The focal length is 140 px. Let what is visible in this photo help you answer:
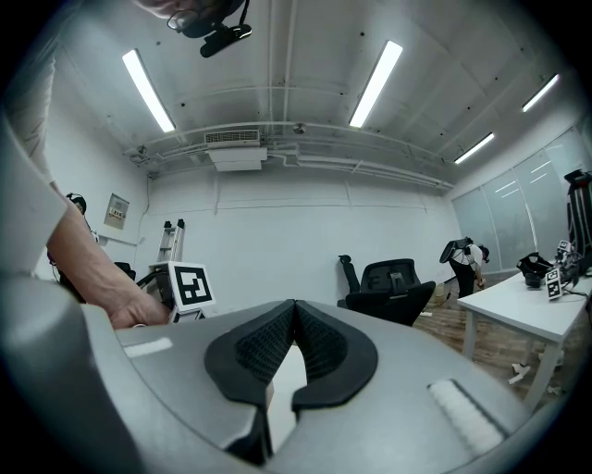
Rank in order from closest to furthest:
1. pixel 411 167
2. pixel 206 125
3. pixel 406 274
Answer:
pixel 406 274, pixel 206 125, pixel 411 167

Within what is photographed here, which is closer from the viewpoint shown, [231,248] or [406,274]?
[406,274]

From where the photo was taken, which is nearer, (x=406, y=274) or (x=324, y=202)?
(x=406, y=274)

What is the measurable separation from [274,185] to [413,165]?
9341 mm

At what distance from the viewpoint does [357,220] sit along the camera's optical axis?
6435mm

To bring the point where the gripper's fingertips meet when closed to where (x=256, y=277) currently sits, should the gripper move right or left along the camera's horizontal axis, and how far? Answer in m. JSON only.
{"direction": "left", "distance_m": 1.444}

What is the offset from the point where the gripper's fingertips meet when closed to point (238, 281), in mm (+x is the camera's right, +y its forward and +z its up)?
(-2202, 5225, -1902)

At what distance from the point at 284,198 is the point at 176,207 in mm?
5506

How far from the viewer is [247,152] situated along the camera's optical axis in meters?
5.05

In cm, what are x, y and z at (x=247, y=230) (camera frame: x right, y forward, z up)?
(-194.5, 588.1, 16.4)

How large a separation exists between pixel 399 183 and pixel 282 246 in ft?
27.19

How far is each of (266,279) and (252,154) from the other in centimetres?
513.1

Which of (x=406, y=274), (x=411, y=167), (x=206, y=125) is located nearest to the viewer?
(x=406, y=274)

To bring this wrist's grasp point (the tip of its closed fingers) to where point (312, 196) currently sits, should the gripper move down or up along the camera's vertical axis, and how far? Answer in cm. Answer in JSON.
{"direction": "up", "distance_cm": 183.0}

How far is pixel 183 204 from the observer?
590.2 cm

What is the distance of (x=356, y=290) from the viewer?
4665 mm

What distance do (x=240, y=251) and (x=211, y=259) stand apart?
4.340 ft

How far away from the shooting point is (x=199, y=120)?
14.427 feet

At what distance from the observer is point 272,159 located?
19.797 feet

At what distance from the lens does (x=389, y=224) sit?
6.56 meters

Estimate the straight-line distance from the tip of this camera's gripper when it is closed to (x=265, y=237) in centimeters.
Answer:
587.3

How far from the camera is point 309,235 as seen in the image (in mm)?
6042

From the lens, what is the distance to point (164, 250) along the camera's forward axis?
506.8cm

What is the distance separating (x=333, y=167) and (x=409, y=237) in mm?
5687

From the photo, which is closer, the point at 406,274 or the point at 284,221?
the point at 406,274

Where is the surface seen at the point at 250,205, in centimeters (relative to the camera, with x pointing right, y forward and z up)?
(-192.8, 617.1, 131.3)

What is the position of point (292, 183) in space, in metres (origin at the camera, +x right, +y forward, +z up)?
(0.010, 6.627, 2.451)
